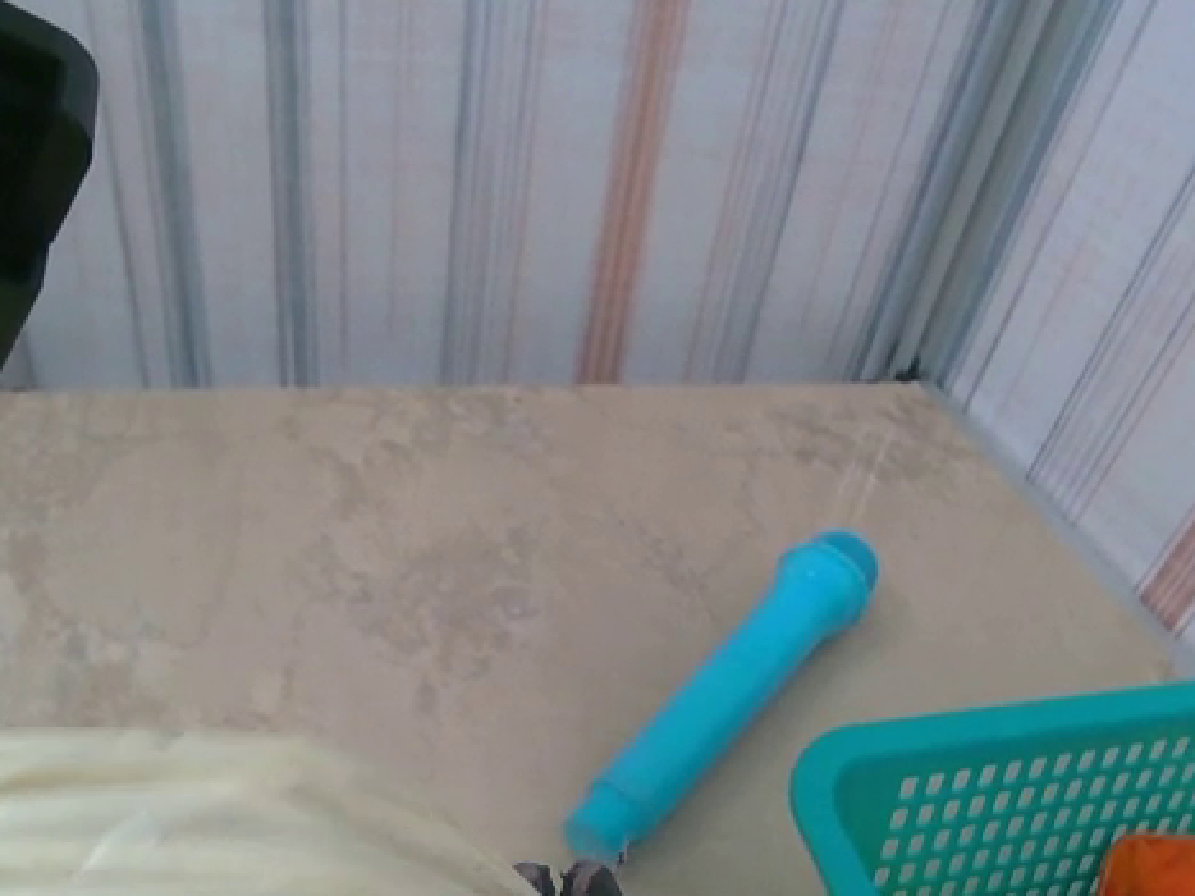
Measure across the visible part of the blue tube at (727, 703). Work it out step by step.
Physical size: about 3.4 cm
Edges: (694, 672), (749, 725)
Apparent size = sqrt((749 - 694)^2 + (725 - 672)^2) = 76 px
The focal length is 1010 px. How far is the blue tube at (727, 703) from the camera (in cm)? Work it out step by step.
Depth = focal length * physical size / apparent size = 1010 * 3.4 / 76 = 45.2 cm
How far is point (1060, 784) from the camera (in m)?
0.362
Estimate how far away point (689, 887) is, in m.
0.403
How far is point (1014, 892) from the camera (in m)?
0.389
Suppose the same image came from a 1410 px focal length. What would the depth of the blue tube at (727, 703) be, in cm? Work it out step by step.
Depth = focal length * physical size / apparent size = 1410 * 3.4 / 76 = 63.1 cm
